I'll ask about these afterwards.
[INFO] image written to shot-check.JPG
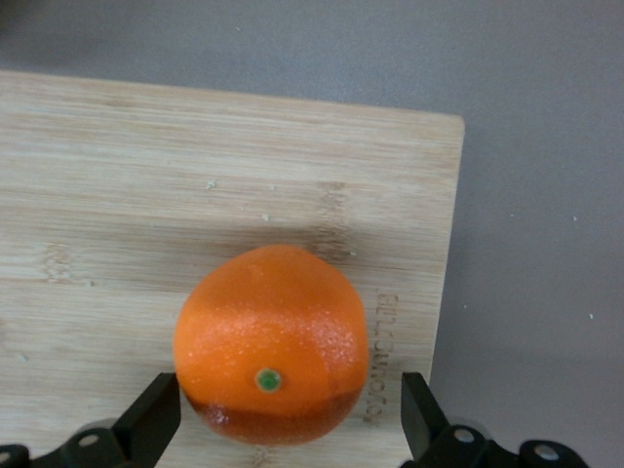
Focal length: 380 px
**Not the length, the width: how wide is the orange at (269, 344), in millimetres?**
about 69 mm

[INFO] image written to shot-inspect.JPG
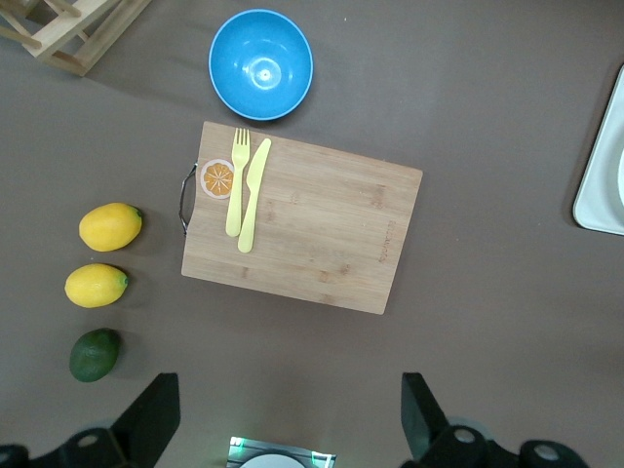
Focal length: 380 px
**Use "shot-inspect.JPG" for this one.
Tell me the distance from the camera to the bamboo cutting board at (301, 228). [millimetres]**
about 577 mm

